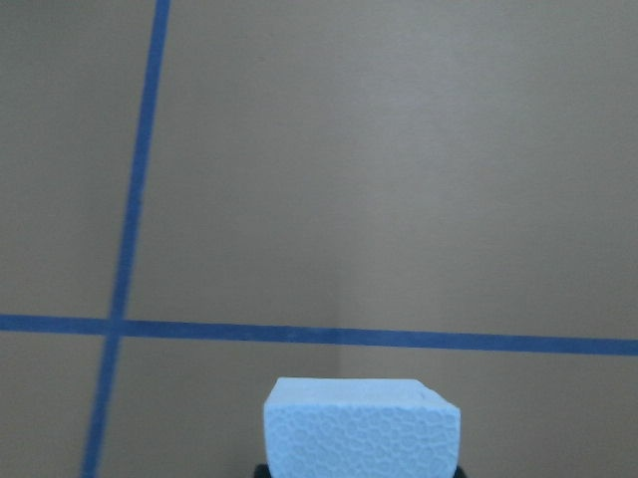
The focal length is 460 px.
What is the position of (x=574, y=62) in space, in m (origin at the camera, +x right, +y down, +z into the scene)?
(0.182, -0.125, 0.327)

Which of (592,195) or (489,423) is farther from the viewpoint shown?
(592,195)

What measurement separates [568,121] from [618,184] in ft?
0.177

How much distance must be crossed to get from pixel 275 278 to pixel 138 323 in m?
0.087

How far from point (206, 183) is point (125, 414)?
0.148 metres

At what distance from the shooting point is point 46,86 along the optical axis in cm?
30.4

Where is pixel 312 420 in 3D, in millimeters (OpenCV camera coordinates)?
(-2, 59, 147)

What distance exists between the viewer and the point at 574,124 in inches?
12.50

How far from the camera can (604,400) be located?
0.282 meters

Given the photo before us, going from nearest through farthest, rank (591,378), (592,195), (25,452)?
(25,452) → (591,378) → (592,195)

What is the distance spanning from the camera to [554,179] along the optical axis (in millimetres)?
309

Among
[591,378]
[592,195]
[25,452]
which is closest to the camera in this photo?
[25,452]

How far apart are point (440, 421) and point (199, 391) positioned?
0.562 feet

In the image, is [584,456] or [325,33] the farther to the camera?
[325,33]

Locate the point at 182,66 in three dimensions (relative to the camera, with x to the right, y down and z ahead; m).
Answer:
(-0.092, -0.116, 0.311)

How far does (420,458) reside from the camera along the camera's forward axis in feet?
0.481

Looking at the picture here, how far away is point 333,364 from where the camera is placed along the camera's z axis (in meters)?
0.280

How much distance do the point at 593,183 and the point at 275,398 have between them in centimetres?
27.0

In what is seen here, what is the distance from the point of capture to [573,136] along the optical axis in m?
0.316

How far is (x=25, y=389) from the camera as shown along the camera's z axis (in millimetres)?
270

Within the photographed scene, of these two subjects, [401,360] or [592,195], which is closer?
[401,360]

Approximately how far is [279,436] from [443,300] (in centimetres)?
17.1

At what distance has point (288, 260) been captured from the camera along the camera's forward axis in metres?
0.290
